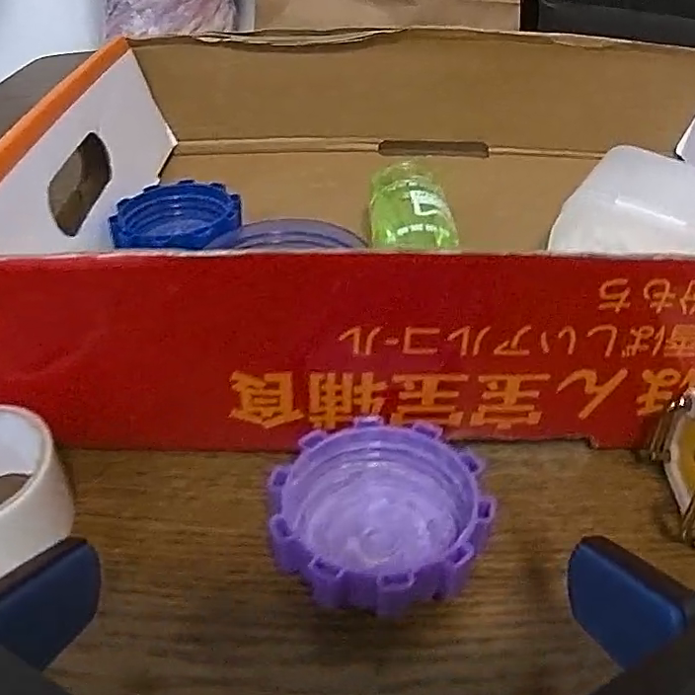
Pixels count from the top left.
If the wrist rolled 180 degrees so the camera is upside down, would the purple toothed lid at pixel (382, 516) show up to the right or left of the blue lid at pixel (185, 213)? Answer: left
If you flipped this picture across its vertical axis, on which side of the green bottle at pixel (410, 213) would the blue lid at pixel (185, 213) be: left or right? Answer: right
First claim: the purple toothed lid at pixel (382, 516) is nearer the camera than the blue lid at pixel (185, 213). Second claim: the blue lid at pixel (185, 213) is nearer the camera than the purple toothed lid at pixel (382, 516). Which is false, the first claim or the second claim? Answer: the second claim
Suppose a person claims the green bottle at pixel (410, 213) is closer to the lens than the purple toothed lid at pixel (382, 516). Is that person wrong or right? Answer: wrong
